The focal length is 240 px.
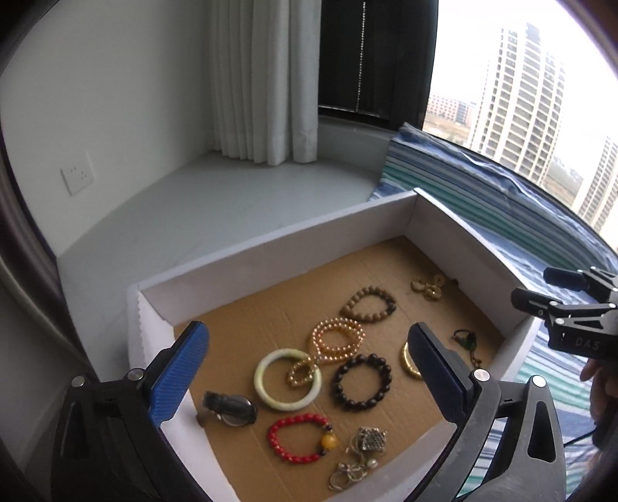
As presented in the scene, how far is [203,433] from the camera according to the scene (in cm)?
18.9

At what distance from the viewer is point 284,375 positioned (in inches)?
9.91

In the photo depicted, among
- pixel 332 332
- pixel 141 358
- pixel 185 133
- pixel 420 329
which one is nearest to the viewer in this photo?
pixel 420 329

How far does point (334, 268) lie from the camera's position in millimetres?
374

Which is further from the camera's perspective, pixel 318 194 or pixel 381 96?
pixel 381 96

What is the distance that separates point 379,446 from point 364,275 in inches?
9.84

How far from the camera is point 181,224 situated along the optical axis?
0.457 metres

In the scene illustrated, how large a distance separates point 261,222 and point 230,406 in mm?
351

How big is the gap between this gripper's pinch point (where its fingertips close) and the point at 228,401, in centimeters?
12.7

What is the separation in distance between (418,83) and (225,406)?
0.806 metres

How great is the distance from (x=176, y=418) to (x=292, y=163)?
2.182 feet

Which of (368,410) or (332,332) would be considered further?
(332,332)

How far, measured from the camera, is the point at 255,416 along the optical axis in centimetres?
20.3

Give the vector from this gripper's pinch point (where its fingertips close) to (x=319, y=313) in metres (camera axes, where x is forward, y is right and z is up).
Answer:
(0.185, 0.017, -0.044)

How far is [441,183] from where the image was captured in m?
0.516

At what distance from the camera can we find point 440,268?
0.381 metres

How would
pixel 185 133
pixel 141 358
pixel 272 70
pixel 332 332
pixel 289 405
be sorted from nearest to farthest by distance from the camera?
pixel 141 358 < pixel 289 405 < pixel 332 332 < pixel 272 70 < pixel 185 133

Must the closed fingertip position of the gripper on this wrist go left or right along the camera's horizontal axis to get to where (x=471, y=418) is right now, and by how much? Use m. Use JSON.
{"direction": "right", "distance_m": 0.050}

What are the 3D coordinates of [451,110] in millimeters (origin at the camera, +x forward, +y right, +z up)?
(519, 435, 435)

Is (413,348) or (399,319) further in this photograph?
(399,319)

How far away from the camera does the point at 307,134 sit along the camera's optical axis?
609 mm

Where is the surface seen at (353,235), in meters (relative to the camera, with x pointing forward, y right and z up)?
(0.365, 0.072, 0.030)

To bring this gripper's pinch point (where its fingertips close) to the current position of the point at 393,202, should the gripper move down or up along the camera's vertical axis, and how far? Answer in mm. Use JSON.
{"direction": "up", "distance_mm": 118}

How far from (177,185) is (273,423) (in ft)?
2.025

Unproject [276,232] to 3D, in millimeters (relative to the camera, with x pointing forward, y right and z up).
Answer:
(289, -37, 28)

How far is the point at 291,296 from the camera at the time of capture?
33.4 cm

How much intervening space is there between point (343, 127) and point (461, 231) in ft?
1.510
